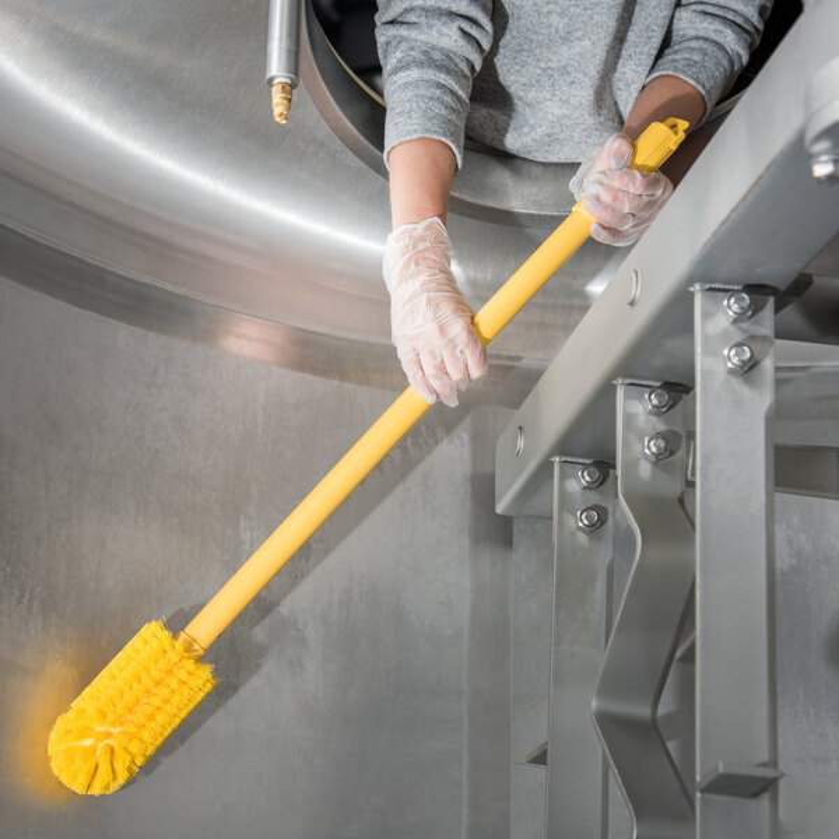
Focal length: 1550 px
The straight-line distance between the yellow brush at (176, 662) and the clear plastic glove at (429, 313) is 0.4 metres.
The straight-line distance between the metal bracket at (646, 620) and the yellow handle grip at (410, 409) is 0.3 metres.
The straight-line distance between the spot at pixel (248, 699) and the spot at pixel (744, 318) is 0.6 metres.
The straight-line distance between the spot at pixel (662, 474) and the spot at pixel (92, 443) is 0.5 metres.
